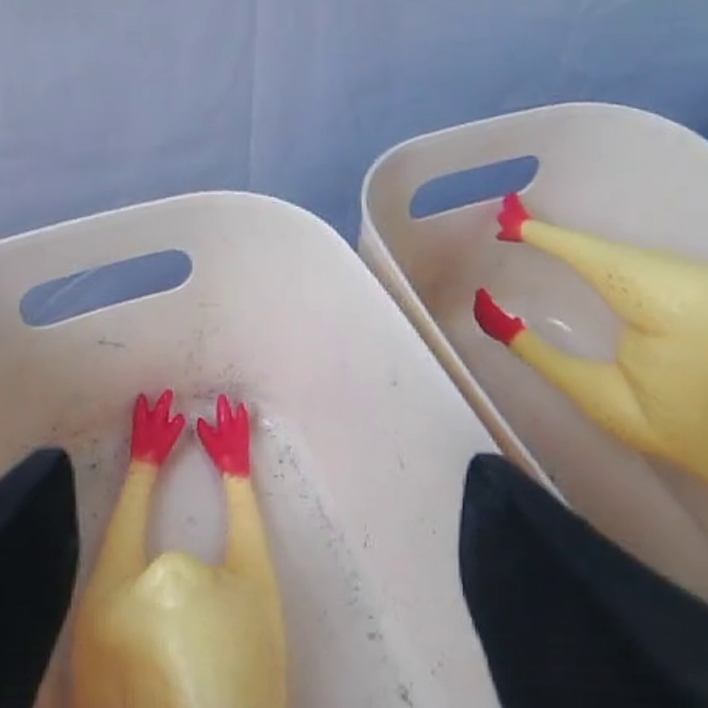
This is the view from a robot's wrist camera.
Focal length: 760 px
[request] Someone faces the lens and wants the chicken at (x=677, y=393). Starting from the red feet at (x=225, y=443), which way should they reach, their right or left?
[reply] left
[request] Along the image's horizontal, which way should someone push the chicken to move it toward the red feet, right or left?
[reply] left
